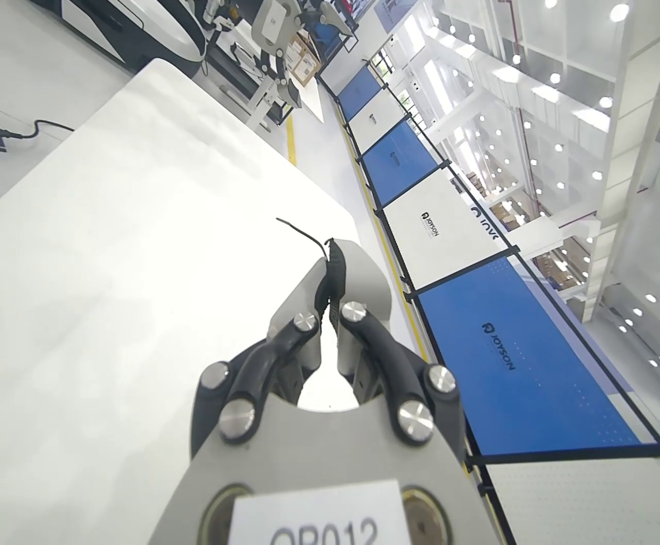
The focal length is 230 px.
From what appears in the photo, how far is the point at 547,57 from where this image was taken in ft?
10.333

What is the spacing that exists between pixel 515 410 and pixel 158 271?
204.0cm

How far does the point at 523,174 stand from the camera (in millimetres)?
4452

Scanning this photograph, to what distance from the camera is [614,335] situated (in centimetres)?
433.7

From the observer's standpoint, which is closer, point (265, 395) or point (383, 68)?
point (265, 395)

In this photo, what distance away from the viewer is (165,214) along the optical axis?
0.278 metres

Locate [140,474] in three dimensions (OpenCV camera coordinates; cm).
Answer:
(-15.2, 16.2, 16.9)

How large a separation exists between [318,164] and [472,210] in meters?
1.567

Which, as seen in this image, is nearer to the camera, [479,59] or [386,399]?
[386,399]

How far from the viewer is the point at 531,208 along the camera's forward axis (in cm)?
450.4

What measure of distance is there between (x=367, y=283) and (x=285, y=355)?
0.147 ft

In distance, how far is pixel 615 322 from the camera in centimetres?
439.6

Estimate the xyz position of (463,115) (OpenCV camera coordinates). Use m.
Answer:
(2.211, -2.635, 4.286)

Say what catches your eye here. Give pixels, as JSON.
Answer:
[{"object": "black zip tie", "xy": [302, 233]}]

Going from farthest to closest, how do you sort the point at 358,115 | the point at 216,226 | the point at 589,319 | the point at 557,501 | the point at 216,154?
the point at 589,319 → the point at 358,115 → the point at 557,501 → the point at 216,154 → the point at 216,226

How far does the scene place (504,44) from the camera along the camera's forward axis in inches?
142.29

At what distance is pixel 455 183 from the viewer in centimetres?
233.8

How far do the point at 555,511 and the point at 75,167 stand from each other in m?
2.213
